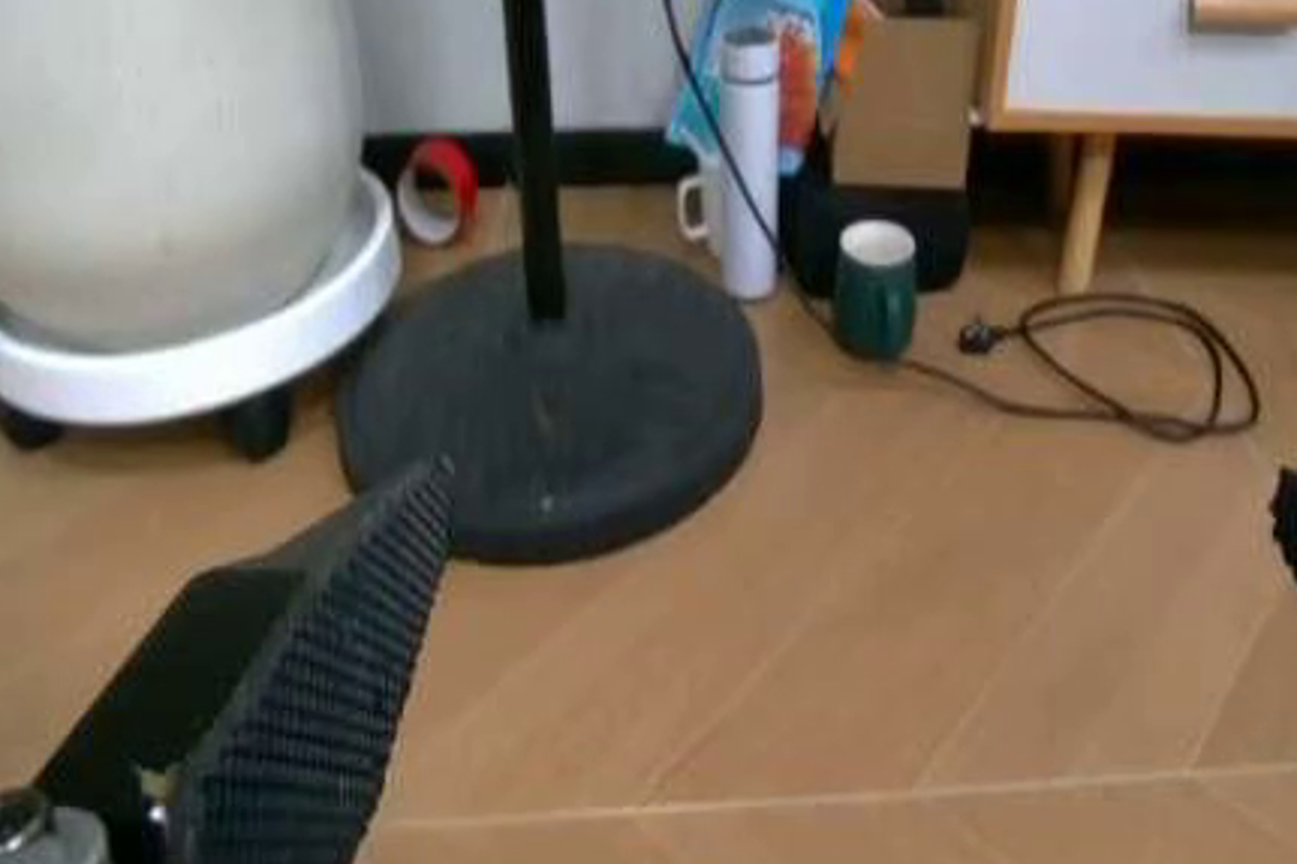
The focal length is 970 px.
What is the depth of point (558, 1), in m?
1.27
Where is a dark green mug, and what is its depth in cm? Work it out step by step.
Position in the image: (874, 290)
Edges: (835, 292), (916, 292)
Size in the image = 916 − 835 = 81 px
Physical size ≈ 8.6 cm
Distance from the camera = focal length × physical size / size in the image = 970 × 8.6 / 81 = 103.0 cm
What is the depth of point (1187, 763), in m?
0.72
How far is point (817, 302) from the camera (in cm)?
115.1
